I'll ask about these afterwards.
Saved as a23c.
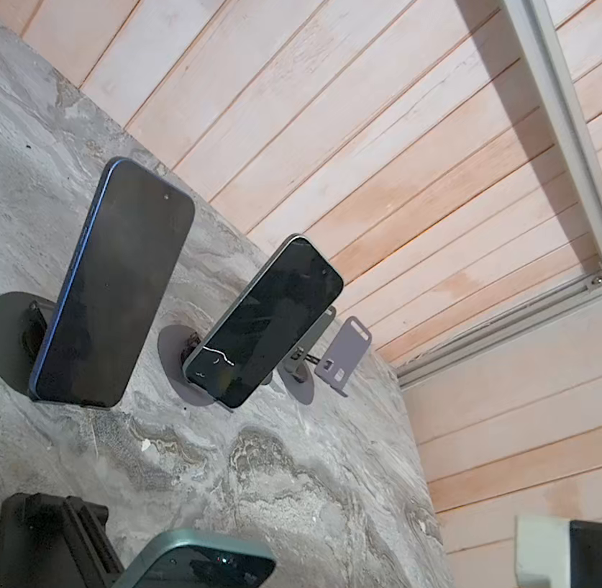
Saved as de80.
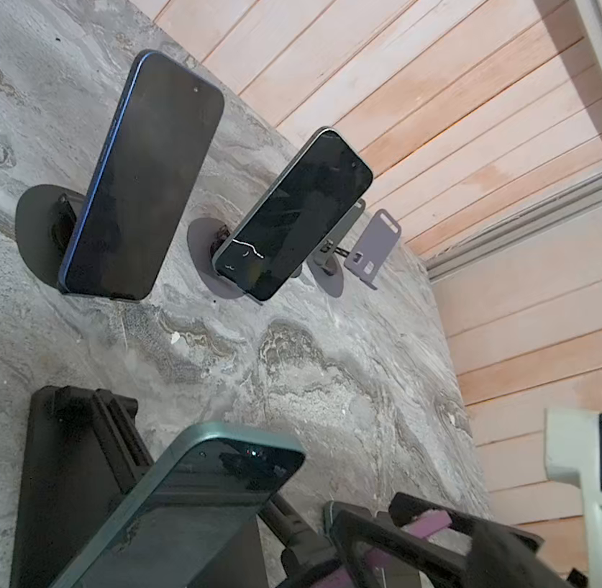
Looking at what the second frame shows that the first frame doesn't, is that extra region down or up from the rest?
down
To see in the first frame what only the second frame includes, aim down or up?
down
